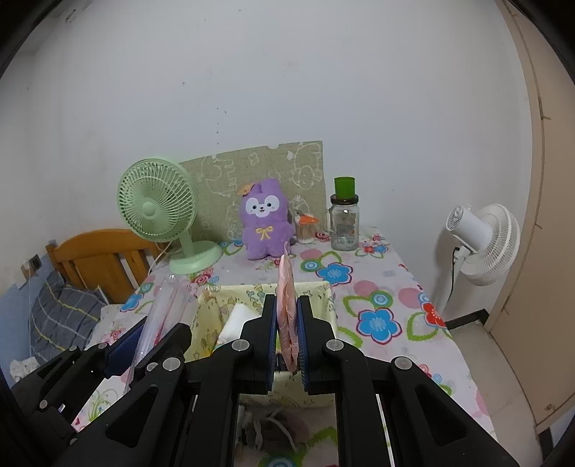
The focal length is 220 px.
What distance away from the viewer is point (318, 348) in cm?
7.9

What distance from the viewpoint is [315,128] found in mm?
560

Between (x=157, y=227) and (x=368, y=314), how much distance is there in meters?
0.49

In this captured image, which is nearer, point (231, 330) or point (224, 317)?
point (231, 330)

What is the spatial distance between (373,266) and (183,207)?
45.8 cm

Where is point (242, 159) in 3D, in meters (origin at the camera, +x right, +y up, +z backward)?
(-0.127, 0.253, -0.604)

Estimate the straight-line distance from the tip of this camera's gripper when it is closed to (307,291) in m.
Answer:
0.19

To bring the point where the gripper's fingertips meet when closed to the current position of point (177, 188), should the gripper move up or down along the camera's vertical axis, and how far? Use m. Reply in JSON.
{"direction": "up", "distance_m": 0.162}

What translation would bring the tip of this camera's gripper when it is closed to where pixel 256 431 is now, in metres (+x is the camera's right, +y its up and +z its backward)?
(-0.033, -0.165, -0.047)

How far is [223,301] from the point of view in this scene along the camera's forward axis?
1.106 feet

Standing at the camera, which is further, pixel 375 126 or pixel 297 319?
pixel 375 126

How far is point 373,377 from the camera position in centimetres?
6.3

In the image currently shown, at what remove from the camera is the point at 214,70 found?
18.46 inches

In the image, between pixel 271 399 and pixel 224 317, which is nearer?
pixel 271 399

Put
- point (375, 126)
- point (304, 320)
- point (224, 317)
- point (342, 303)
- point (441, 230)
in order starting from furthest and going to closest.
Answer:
point (441, 230) > point (375, 126) > point (342, 303) > point (224, 317) > point (304, 320)

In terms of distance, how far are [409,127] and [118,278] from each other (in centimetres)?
126.5

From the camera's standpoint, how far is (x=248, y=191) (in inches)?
23.79

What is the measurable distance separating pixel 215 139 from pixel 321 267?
468 mm

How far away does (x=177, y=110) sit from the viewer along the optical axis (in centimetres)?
52.0

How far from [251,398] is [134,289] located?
0.90 metres

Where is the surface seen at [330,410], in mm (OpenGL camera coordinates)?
(57, -210, -221)

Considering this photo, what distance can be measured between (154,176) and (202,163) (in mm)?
227

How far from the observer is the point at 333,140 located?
0.57 metres

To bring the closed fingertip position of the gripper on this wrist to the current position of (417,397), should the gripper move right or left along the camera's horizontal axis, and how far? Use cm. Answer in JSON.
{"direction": "right", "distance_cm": 4.3}

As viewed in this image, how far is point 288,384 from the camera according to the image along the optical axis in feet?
0.63

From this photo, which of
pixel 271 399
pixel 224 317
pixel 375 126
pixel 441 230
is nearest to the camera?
pixel 271 399

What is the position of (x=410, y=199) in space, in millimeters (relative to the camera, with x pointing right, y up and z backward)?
(414, 156, -644)
